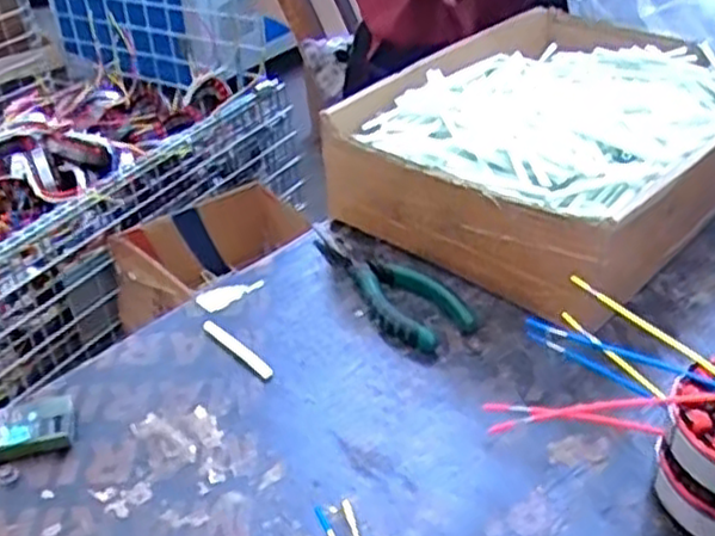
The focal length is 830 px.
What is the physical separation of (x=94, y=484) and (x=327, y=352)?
6.22 inches

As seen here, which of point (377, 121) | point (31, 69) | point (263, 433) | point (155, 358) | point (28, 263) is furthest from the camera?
point (31, 69)

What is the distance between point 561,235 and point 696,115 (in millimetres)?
212

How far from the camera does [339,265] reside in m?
0.600

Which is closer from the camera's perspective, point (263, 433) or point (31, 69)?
point (263, 433)

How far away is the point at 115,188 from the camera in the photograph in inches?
44.83

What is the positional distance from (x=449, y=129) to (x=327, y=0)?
0.716 meters

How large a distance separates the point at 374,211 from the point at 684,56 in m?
0.313

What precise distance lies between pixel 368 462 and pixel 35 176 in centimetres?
86.4

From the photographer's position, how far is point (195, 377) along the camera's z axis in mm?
519

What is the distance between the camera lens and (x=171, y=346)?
54.3cm

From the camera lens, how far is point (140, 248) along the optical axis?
1.185 meters

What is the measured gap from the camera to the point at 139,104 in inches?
60.60

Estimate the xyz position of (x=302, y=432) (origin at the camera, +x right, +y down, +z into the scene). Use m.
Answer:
(-0.031, 0.094, 0.481)

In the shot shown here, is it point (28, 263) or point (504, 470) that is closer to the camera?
point (504, 470)

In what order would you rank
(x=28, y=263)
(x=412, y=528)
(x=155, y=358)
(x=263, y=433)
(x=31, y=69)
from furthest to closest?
1. (x=31, y=69)
2. (x=28, y=263)
3. (x=155, y=358)
4. (x=263, y=433)
5. (x=412, y=528)

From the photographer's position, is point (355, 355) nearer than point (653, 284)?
Yes

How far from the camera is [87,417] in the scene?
0.500m

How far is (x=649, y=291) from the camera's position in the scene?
0.577 metres

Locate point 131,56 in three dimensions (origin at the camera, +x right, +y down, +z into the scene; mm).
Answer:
(-418, -392, 1537)

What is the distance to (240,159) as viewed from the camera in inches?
53.94

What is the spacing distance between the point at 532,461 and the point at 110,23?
1.295 m

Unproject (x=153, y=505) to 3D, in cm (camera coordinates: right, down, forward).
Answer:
(-10.8, 12.5, 44.3)
